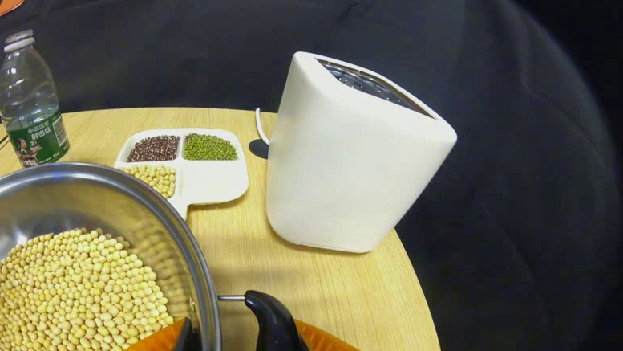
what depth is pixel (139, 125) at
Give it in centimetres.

35.9 cm

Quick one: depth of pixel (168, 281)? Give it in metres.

0.148 m

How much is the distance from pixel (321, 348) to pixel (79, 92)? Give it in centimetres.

64.5 cm

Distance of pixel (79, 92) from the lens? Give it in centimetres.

38.7 cm

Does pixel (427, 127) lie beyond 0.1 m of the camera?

Yes

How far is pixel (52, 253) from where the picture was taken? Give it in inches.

5.3 in

